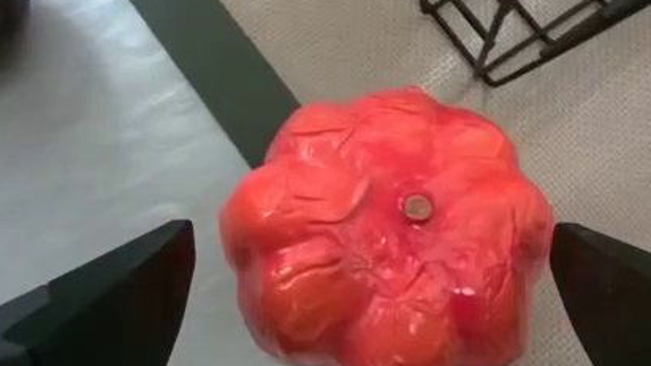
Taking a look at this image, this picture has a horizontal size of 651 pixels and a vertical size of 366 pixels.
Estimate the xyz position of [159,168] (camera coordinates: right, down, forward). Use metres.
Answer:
(-0.054, -0.005, 0.166)

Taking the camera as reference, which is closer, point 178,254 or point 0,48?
point 178,254

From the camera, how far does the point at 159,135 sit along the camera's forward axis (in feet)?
0.55

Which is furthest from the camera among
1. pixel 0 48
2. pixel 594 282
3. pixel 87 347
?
pixel 0 48

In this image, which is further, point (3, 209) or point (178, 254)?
point (3, 209)

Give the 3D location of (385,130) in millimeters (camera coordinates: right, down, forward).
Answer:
(13, -12, 112)

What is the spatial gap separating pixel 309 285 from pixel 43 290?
0.149 feet

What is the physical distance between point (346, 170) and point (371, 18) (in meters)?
0.09

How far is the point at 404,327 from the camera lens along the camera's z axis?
0.10 m

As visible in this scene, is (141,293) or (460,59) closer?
(141,293)

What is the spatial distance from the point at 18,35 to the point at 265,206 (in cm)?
12.2

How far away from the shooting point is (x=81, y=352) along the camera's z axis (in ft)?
0.22

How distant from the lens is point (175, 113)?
0.17 m

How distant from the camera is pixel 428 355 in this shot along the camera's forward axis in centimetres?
9.7

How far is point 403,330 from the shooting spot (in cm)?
9.7

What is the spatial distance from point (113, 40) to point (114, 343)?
0.418 ft

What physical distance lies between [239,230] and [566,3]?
142 millimetres

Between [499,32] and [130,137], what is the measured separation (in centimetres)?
12.9

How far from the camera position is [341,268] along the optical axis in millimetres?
100

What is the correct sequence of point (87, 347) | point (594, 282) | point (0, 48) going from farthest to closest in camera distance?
point (0, 48)
point (594, 282)
point (87, 347)

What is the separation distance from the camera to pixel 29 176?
16.5cm

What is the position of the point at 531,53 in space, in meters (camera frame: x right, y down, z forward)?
(0.070, -0.044, 0.171)

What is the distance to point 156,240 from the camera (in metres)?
0.10
